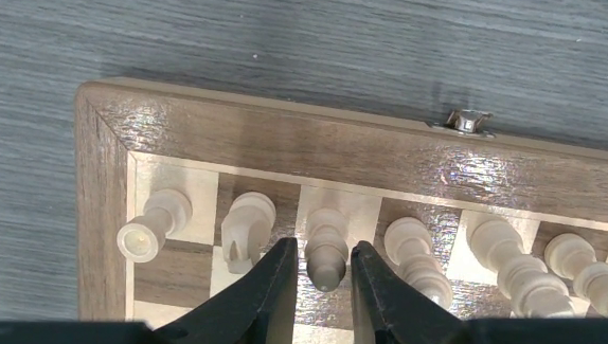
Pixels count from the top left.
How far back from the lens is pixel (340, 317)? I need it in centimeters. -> I'd say 18.4 cm.
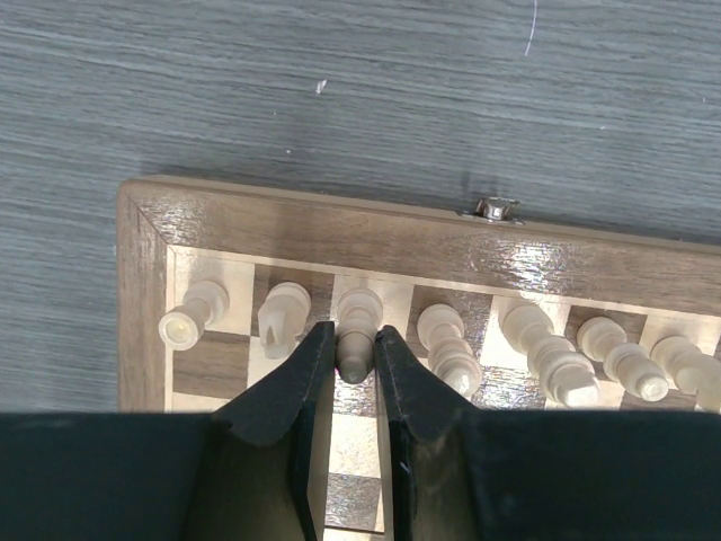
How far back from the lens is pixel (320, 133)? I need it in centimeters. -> I'd say 19.6 cm.
